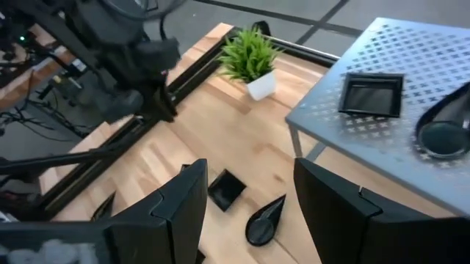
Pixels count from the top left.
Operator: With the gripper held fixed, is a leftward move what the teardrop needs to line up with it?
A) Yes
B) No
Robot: A
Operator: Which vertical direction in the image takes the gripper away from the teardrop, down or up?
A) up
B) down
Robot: A
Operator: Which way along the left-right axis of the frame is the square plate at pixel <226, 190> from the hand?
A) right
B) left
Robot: B
